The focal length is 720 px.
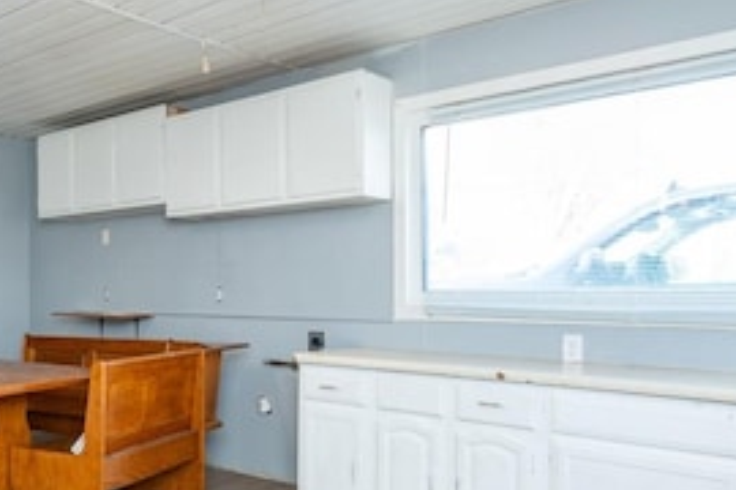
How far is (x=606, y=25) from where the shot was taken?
147 inches

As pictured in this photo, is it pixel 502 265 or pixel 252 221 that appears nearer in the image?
pixel 502 265

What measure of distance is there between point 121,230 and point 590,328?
3436 mm

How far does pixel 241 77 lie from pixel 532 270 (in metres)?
2.23

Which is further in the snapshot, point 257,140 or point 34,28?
point 257,140

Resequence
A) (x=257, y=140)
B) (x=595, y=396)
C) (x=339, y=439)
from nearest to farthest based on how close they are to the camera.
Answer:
(x=595, y=396) → (x=339, y=439) → (x=257, y=140)

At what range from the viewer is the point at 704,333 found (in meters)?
3.45

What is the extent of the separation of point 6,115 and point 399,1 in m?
3.28

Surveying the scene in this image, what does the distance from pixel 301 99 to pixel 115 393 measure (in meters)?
1.98

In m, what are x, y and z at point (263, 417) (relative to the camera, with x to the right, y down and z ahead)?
(-0.71, 1.14, 4.65)

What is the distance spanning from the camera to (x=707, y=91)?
357 centimetres

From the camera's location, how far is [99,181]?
5.08 meters

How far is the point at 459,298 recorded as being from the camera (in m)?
4.06

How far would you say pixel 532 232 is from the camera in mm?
3918

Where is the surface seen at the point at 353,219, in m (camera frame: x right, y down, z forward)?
(-0.13, -0.14, 4.37)

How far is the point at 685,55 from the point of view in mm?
3556

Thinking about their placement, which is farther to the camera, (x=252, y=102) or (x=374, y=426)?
(x=252, y=102)

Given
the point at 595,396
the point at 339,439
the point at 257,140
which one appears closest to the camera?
the point at 595,396

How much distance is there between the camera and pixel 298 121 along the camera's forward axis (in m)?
4.20

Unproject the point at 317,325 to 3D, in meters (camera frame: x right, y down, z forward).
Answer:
(-0.34, 0.50, 4.46)

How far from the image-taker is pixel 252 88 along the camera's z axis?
4877mm

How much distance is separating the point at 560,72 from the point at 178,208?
236cm

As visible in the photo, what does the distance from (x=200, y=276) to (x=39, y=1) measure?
2269mm
